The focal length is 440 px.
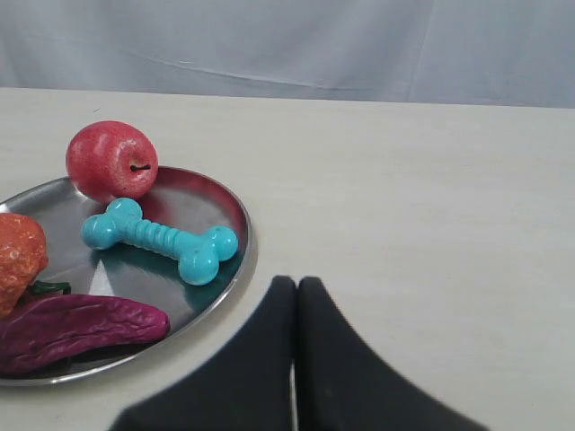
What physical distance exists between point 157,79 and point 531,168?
84.3 centimetres

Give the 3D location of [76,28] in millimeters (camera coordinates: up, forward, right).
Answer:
(368, 969, -454)

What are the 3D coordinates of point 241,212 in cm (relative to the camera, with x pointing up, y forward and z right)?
(-1.4, 42.1, -4.3)

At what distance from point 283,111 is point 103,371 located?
44.1 cm

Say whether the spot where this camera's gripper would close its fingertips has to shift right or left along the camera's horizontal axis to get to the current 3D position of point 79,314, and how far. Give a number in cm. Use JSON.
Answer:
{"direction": "left", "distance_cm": 14.4}

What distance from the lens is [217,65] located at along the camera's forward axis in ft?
3.404

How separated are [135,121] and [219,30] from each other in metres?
0.454

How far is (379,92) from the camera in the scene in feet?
3.405

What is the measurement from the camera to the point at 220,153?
546 mm

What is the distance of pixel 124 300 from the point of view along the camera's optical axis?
318 mm

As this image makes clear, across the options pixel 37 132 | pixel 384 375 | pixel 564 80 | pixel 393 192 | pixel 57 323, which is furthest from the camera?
pixel 564 80

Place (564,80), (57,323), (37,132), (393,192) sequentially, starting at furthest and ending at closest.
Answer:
(564,80) → (37,132) → (393,192) → (57,323)

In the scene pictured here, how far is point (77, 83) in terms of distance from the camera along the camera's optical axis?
103.9 centimetres

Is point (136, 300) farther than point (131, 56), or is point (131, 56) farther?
point (131, 56)

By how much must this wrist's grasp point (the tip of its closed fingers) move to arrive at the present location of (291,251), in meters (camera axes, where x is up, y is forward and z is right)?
(-0.014, 0.274, 0.003)

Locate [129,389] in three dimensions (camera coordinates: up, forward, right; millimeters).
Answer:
(-124, 289, -101)

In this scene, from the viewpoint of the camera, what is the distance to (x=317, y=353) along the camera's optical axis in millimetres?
79

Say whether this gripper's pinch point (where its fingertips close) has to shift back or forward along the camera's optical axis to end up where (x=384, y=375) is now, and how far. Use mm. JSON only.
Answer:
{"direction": "back", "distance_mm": 48}

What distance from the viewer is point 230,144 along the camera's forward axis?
1.847ft

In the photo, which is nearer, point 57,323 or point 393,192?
point 57,323

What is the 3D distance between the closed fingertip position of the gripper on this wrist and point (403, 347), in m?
0.219

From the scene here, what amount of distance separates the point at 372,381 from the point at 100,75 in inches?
43.95

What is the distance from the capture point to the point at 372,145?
55.4 cm

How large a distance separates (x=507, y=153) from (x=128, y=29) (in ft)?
2.700

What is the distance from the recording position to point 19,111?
65.7 centimetres

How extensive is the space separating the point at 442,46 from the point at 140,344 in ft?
2.881
